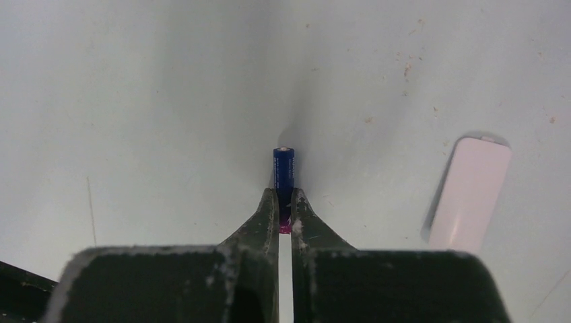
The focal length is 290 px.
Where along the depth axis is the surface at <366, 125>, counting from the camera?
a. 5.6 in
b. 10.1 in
a.

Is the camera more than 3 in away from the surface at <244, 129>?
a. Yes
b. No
a.

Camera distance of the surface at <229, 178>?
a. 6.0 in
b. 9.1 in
a.

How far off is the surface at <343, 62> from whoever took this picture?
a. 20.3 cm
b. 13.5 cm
b.

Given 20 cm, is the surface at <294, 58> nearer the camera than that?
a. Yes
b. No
a.

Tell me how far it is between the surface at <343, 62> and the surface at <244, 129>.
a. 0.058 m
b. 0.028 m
a.

